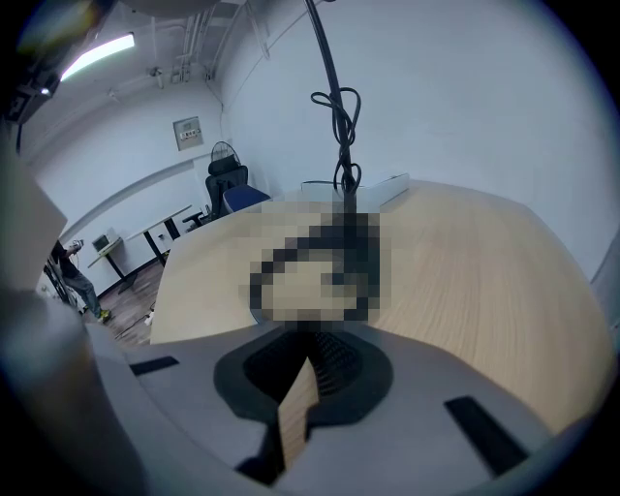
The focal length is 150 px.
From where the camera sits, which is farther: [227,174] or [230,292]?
[227,174]

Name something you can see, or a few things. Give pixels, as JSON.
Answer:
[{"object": "thin black cord", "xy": [338, 108]}]

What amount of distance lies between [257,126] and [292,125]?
660 millimetres

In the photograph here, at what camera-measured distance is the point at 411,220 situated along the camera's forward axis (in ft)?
0.840

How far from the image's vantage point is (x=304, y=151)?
1073 millimetres

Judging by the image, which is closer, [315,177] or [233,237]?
[233,237]

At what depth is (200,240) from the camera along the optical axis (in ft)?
1.162

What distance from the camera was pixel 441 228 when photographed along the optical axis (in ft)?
0.705

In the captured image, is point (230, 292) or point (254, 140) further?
point (254, 140)

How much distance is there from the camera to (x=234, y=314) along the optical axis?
0.475 feet

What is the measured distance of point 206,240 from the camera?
0.342 m

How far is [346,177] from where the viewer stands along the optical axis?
180 millimetres

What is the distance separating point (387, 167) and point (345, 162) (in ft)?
2.387

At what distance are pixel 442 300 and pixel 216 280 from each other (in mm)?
290

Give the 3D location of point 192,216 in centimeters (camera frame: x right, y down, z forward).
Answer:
(-107.2, -25.8, 109.5)

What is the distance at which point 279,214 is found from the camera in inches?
16.06

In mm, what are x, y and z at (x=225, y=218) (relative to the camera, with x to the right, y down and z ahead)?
(-316, -98, 489)

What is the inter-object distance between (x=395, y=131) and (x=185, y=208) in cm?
296.0
